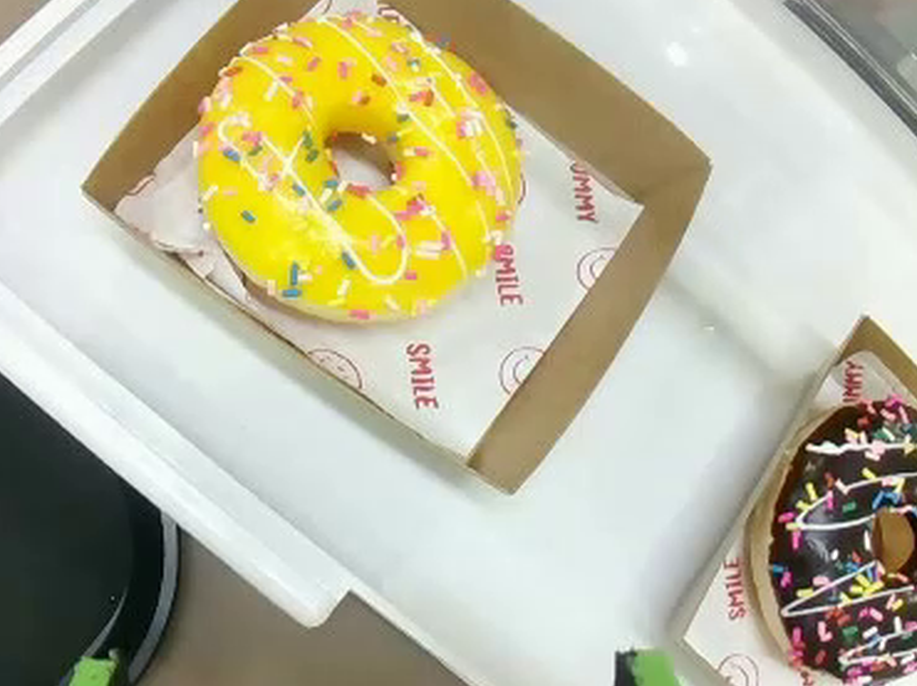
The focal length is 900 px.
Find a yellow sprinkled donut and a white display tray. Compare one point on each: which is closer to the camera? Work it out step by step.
Yellow sprinkled donut: pixel (345, 253), depth ≈ 22.9 cm
White display tray: pixel (829, 219), depth ≈ 29.7 cm
Compare the depths: 22.9 < 29.7
Closer to the camera: yellow sprinkled donut
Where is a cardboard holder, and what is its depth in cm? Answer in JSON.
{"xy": [610, 130], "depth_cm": 26.6}
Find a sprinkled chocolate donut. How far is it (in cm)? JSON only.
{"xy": [868, 538], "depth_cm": 23.7}
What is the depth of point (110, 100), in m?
0.26
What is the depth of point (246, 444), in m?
0.25
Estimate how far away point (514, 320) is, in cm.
26.7
